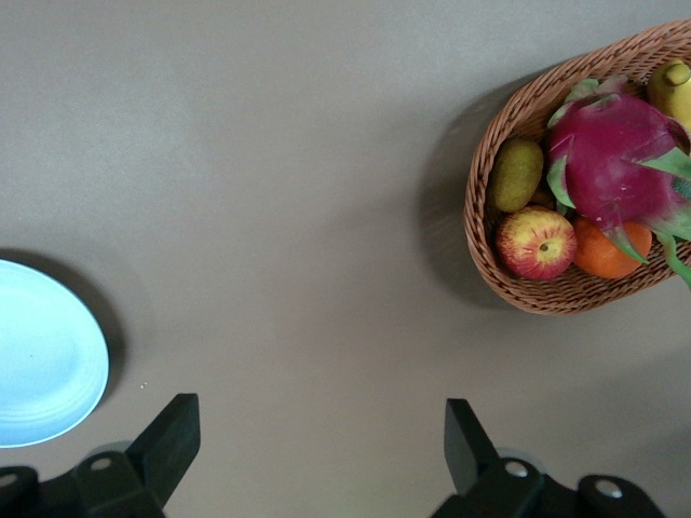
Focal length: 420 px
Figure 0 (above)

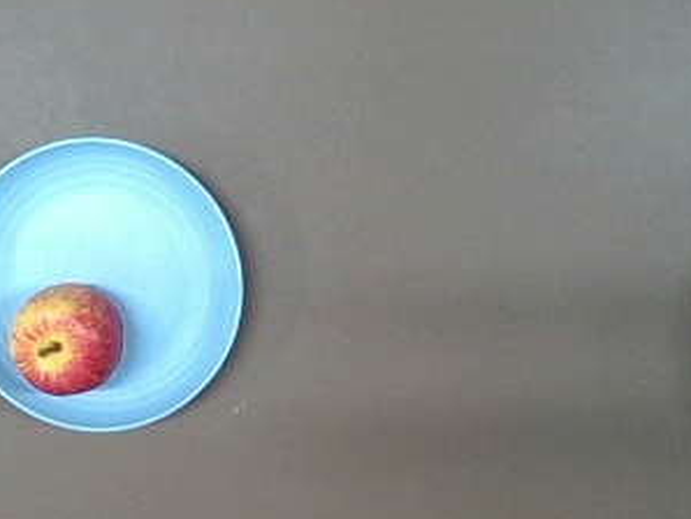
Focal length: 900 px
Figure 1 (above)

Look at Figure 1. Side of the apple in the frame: left.
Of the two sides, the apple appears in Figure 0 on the right.
